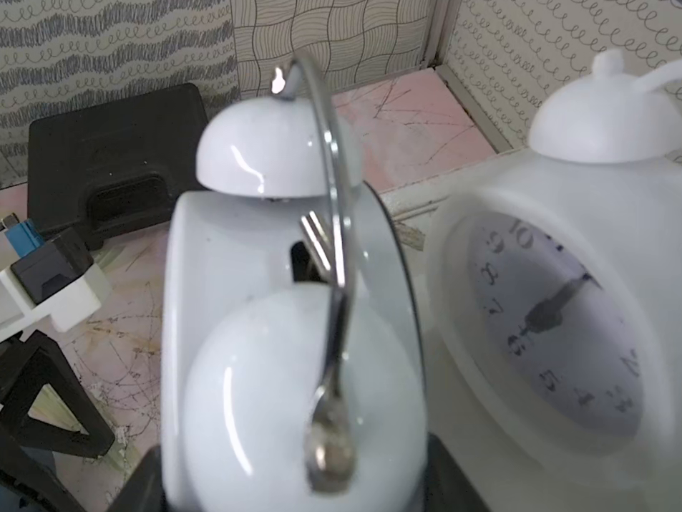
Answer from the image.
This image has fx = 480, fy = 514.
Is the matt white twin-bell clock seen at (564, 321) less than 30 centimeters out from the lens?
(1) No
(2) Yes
(2)
